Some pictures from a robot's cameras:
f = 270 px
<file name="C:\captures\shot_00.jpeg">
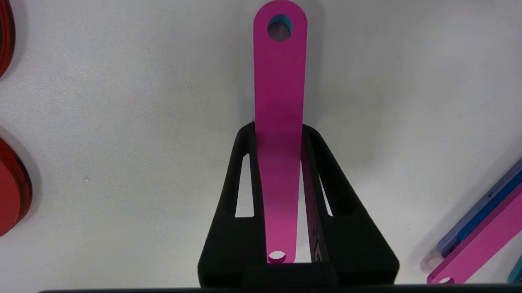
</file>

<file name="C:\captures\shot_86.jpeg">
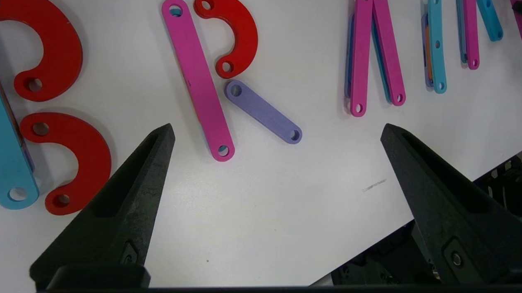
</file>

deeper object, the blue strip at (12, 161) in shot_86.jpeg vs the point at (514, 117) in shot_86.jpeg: point at (514, 117) in shot_86.jpeg
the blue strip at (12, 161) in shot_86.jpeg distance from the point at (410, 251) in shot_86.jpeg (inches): 20
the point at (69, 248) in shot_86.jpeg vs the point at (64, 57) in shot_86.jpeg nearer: point at (69, 248) in shot_86.jpeg
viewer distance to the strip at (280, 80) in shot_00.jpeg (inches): 4
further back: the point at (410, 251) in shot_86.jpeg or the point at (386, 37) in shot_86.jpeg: point at (410, 251) in shot_86.jpeg
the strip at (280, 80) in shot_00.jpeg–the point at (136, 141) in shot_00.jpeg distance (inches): 3
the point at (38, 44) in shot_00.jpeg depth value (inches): 4
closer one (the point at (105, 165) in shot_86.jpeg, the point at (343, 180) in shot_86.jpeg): point at (105, 165) in shot_86.jpeg
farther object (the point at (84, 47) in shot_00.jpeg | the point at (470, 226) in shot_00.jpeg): point at (470, 226) in shot_00.jpeg
